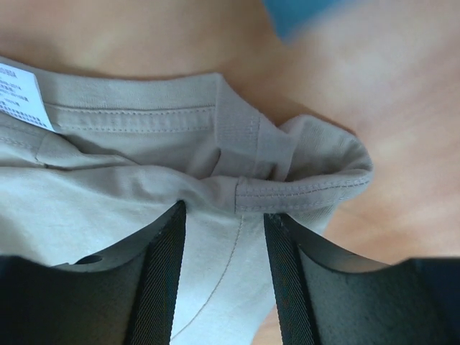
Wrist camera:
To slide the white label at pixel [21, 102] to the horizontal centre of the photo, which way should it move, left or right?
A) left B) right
B) right
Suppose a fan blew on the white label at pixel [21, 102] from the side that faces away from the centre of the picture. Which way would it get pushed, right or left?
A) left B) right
B) right
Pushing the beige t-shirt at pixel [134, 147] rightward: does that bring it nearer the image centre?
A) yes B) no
A) yes
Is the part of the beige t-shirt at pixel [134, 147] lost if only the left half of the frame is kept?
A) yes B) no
B) no
